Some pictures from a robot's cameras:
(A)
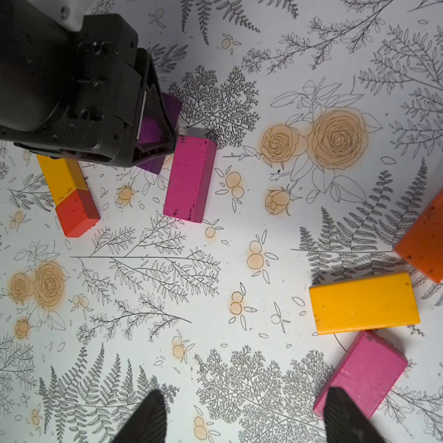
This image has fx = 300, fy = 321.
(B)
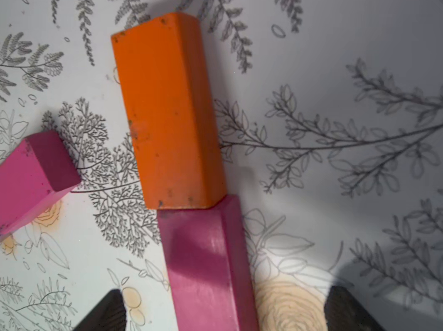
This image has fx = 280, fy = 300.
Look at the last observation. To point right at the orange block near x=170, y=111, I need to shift 1 inch left and 2 inches up.
